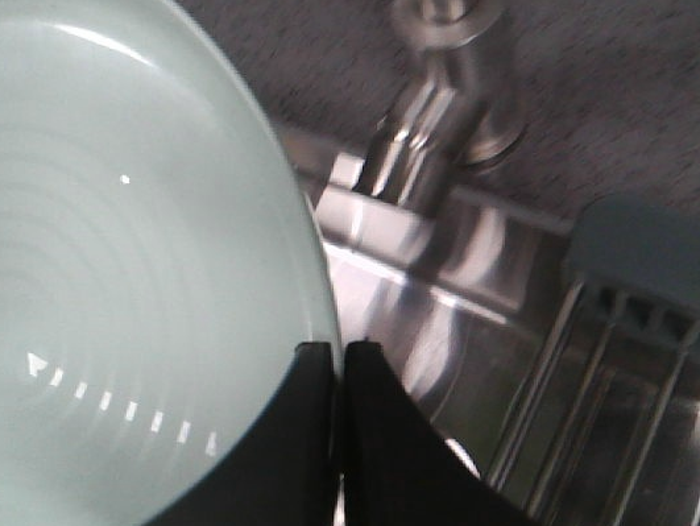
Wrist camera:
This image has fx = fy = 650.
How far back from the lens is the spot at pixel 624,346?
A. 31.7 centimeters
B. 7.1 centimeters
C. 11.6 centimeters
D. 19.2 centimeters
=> A
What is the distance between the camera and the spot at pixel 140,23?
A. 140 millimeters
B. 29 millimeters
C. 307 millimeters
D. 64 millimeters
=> A
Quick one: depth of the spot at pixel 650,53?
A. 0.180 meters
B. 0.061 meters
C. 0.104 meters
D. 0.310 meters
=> D
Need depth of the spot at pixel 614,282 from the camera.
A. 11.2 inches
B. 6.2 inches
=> A
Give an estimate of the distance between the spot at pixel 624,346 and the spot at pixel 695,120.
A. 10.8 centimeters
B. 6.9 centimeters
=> A
